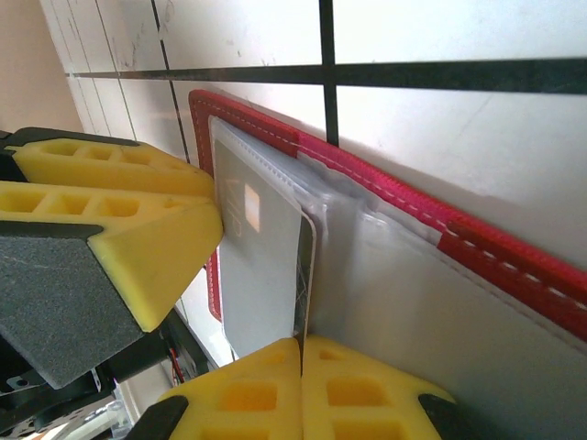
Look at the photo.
- Say which is more distant from the camera: point 326,379 or point 169,326.
- Point 169,326 is the farther one.
- Find the real distance, not the image one, between point 452,33 and point 106,303. In centimeters, please.
- Close to 9.7 cm.
- i need the depth for point 271,276
In centimeters, please.
- Estimated at 9.5 cm.
- Going by depth from the camera, is point 113,15 the nearer one relative to point 452,33? Return a boolean.
- False
